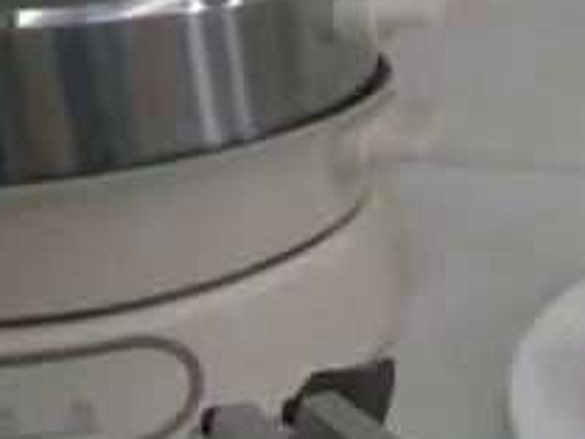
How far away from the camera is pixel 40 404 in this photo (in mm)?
403

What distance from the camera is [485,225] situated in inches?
25.50

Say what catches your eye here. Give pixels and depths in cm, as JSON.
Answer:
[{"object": "steel pot", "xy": [60, 102], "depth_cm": 36.4}]

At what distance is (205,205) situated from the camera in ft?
1.283

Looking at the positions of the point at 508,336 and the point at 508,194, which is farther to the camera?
the point at 508,194

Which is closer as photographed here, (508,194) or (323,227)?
(323,227)

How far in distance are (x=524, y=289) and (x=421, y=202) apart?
0.528 feet

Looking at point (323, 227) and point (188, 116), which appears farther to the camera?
point (323, 227)

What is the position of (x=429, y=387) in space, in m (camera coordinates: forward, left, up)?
(0.475, -0.070, -0.086)

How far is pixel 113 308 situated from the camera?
0.397 metres

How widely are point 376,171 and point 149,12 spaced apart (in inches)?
5.67

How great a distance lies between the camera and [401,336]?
1.721 ft

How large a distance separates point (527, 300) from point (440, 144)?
257mm

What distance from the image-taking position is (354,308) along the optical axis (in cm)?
46.1

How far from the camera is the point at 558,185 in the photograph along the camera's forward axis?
70.4 cm

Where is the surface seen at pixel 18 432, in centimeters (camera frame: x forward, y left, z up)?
(40.7, 10.3, -8.2)

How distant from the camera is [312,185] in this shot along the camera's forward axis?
420 millimetres

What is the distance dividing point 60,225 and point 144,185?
0.033 metres
